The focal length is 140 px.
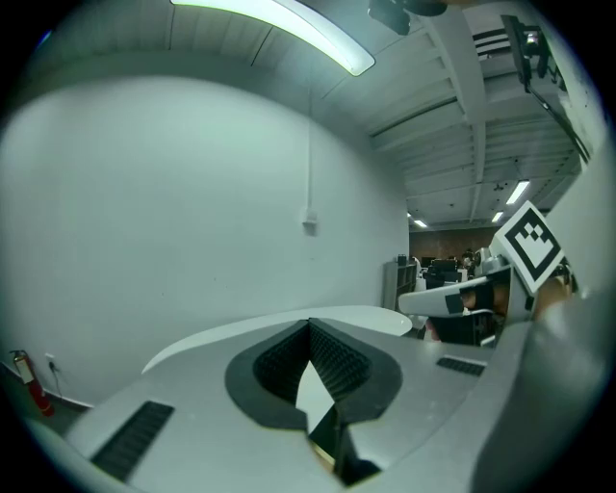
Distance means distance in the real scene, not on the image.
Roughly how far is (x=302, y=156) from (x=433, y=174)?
2.704 meters

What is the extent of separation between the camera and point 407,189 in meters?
2.699

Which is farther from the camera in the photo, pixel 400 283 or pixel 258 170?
pixel 400 283

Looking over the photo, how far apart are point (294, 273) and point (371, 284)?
88.1 centimetres

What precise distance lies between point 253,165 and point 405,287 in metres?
1.999

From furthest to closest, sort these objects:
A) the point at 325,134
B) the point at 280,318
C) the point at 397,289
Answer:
the point at 397,289 > the point at 325,134 > the point at 280,318

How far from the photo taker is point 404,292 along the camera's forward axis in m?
1.562

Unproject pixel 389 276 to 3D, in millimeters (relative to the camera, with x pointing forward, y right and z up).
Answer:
(1420, 880, -316)

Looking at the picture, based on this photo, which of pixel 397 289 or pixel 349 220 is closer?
pixel 349 220

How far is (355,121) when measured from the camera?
1.327 m

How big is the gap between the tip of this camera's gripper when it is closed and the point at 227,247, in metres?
0.670

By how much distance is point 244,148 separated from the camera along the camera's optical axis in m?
0.689

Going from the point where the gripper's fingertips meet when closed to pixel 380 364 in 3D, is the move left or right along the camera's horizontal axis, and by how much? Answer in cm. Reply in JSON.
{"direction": "right", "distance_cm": 2.3}

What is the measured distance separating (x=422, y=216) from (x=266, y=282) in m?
4.949

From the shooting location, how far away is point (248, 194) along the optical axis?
0.711 meters

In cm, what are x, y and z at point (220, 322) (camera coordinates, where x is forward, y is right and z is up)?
(60.8, -42.3, -36.8)

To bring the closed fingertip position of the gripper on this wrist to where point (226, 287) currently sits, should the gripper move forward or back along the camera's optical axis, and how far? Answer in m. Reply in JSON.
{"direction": "forward", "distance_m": 0.530}

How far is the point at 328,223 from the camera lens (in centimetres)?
102.6

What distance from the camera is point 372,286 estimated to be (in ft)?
4.468

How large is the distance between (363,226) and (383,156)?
1.216 m

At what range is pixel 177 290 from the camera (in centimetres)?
50.8

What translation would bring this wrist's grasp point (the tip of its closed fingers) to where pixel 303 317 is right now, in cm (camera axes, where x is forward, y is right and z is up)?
(64.9, -2.7, -33.4)

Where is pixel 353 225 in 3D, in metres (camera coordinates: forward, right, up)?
(1.188, 0.394, 0.183)

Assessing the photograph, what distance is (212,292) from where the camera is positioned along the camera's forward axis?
1.966 ft

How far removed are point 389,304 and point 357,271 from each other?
637 millimetres

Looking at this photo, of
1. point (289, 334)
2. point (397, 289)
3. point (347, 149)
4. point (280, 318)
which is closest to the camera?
point (289, 334)

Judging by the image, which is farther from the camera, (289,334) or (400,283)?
(400,283)
